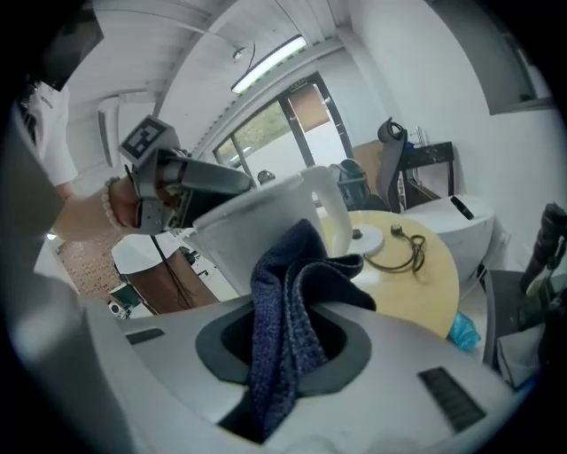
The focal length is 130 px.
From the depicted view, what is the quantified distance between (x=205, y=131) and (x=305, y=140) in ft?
8.491

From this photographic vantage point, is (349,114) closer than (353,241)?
No

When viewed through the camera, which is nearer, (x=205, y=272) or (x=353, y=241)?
(x=353, y=241)

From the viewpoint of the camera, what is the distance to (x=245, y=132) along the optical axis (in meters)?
2.867

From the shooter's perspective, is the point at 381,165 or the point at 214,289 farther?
the point at 214,289

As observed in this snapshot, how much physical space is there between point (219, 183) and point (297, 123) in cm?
294.8

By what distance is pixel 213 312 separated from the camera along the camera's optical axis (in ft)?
0.198

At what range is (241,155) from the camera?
324.9 cm

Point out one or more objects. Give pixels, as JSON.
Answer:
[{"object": "dark blue cloth", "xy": [288, 292]}]

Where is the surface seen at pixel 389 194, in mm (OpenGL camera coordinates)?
(725, 202, -776)

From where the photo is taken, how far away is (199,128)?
8.078 ft

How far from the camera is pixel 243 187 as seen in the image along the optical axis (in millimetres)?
149

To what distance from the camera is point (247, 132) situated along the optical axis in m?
2.847

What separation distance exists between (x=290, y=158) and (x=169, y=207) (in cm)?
301.9

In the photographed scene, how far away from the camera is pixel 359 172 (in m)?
0.891

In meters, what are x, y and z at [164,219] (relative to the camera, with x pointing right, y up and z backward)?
(-0.142, 0.005, -0.125)

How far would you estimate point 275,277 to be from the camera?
0.084 metres

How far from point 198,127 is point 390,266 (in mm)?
3931
